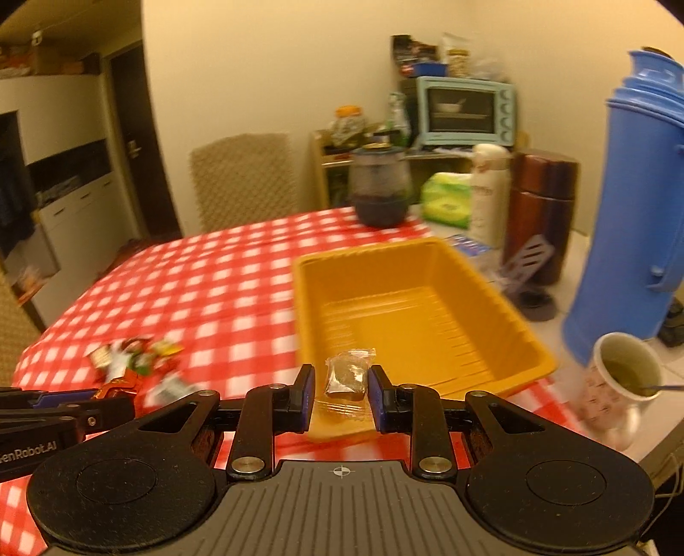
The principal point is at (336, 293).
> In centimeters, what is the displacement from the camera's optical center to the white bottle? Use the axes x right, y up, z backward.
(25.3, 17.3, -48.0)
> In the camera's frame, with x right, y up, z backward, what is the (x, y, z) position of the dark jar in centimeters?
(7.4, 21.0, -59.8)
